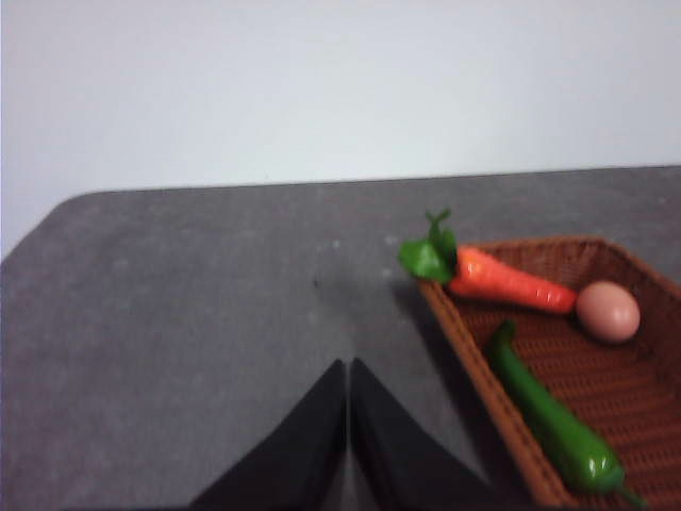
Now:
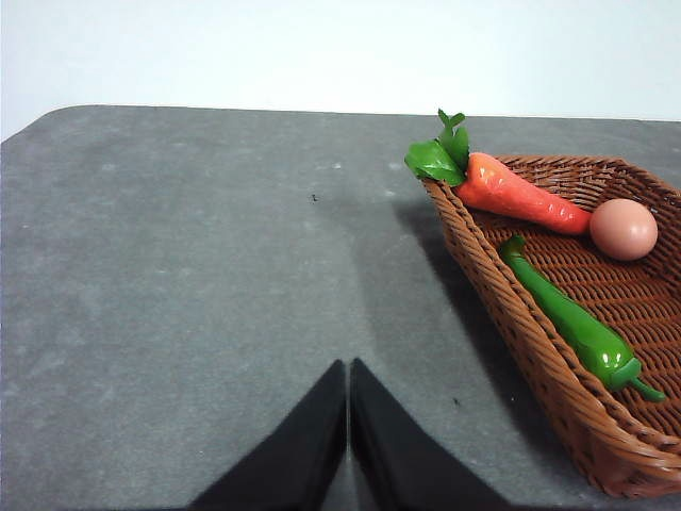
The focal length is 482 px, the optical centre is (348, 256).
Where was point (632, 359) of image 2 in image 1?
[616, 467]
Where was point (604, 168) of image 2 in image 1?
[587, 248]
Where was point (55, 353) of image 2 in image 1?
[85, 480]
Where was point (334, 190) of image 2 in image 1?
[334, 272]
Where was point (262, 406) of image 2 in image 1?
out of view
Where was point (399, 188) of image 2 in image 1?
[396, 267]
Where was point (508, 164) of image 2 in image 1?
[495, 250]
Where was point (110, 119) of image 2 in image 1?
[119, 207]
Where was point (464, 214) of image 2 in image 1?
[454, 317]
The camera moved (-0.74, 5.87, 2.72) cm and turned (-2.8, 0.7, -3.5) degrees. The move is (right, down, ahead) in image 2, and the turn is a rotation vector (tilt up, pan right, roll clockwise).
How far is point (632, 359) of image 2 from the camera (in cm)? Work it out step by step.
Match in image 1: (616, 467)
Lens distortion: small
Without the rotation = (616, 467) rotated by (2.8, -0.7, 3.5) degrees = (591, 453)
Parallax in y = 453 − 359 = 94 px
Pixels from centre = 453 − 256 = 197 px
Depth = (focal length × move down − pixels from centre × move ahead) / parallax = (482 × 5.87 − 197 × 2.72) / 94 = (2829.34 − 535.84) / 94 = 2293.5 / 94 = 24.4 cm
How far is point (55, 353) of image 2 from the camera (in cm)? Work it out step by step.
Match in image 1: (85, 480)
Lens distortion: small
Without the rotation = (85, 480) rotated by (2.8, -0.7, 3.5) degrees = (70, 437)
Parallax in y = 437 − 353 = 84 px
Pixels from centre = 437 − 256 = 181 px
Depth = (focal length × move down − pixels from centre × move ahead) / parallax = (482 × 5.87 − 181 × 2.72) / 84 = (2829.34 − 492.32) / 84 = 2337.02 / 84 = 27.8 cm
